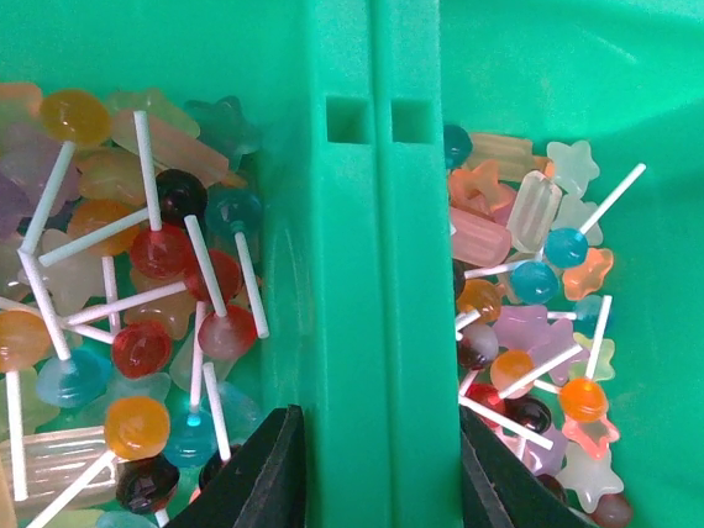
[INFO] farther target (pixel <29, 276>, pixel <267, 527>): pixel <29, 276>
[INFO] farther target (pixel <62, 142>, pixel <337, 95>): pixel <62, 142>
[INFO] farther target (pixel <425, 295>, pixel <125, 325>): pixel <125, 325>
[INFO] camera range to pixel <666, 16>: 120mm
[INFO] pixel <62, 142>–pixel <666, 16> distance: 167mm
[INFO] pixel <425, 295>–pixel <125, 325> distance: 99mm
